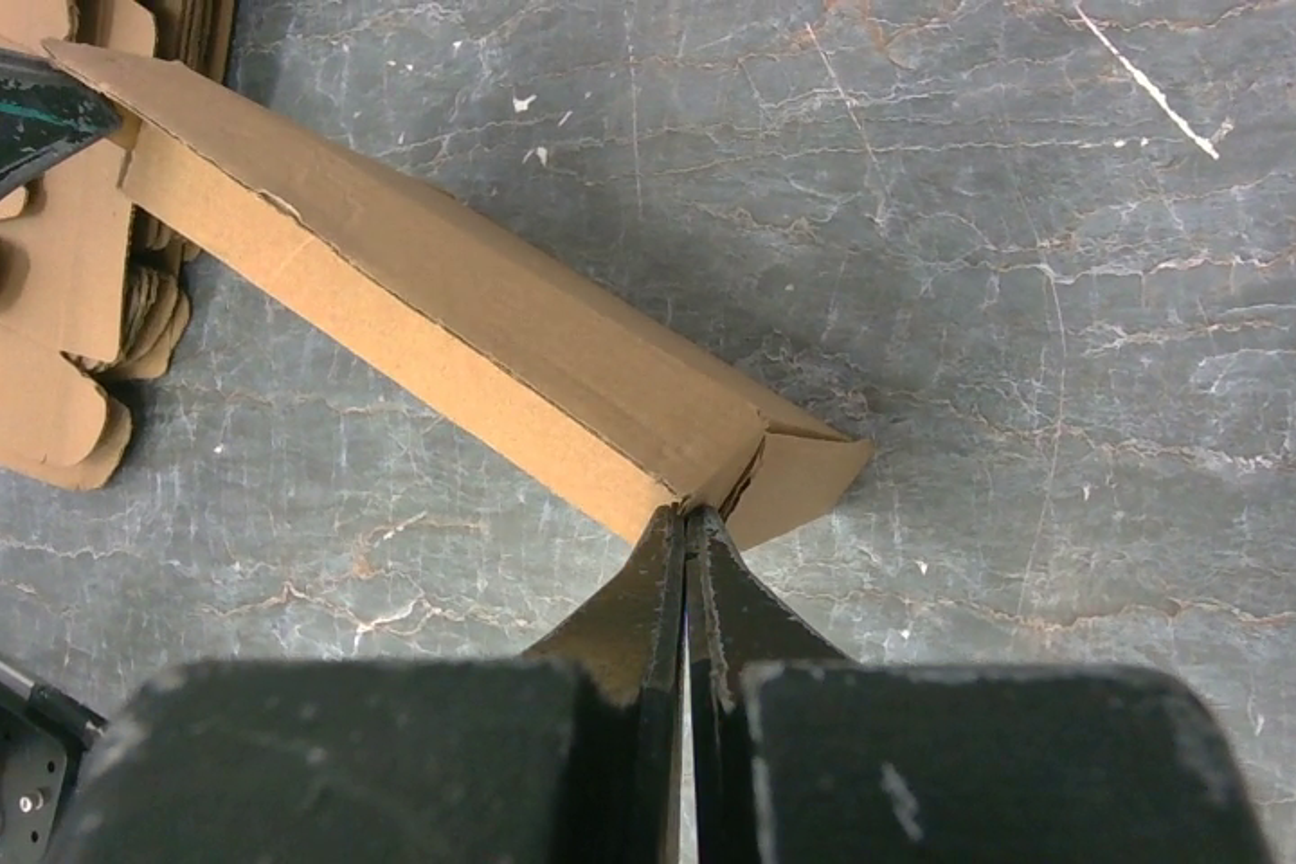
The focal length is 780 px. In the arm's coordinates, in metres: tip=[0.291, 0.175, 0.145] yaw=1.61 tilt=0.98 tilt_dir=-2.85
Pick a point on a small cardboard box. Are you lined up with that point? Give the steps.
Small cardboard box: at (594, 396)
Spot straight below the gripper: (764, 508)
Gap right in the picture ≈ -0.025 m
Gap up in the picture ≈ 0.026 m
Picture right, in the arm's axes = (cos(yaw), sin(yaw)) = (cos(1.61), sin(1.61)) = (-0.039, 0.999)
Picture up, in the arm's axes = (-sin(yaw), cos(yaw)) = (-0.999, -0.039)
Move = gap right × picture right + gap up × picture up = -0.025 × (-0.039, 0.999) + 0.026 × (-0.999, -0.039) = (-0.025, -0.026) m
Goal = tip + move = (0.291, 0.175) + (-0.025, -0.026) = (0.266, 0.149) m
Distance to move = √((-0.025)² + (-0.026)²) = 0.036 m
Lined up (within 0.02 m)? 0.036 ≥ 0.02, so no
